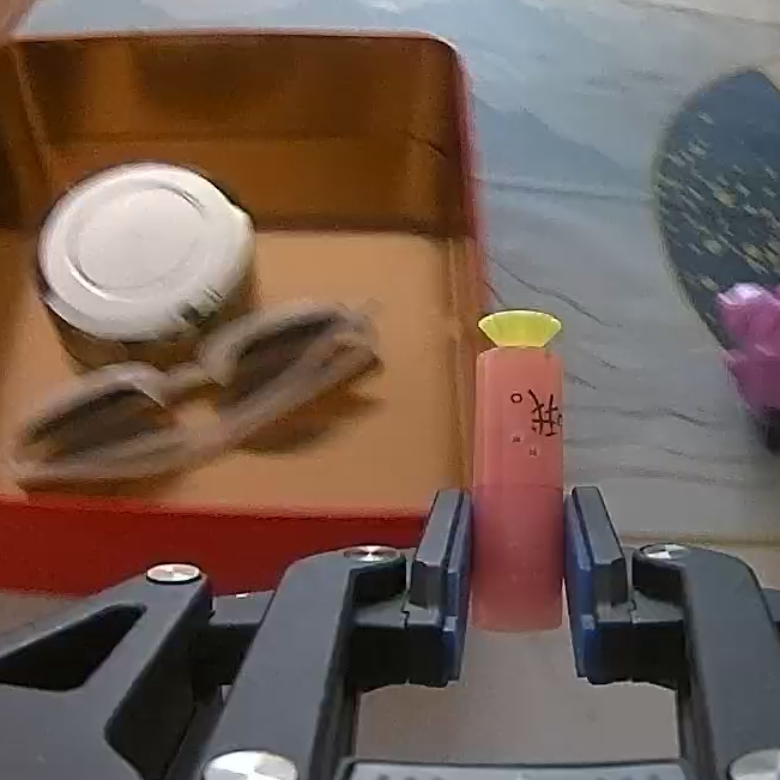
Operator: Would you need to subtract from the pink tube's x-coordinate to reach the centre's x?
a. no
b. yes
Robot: b
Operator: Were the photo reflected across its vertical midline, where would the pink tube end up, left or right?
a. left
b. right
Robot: a
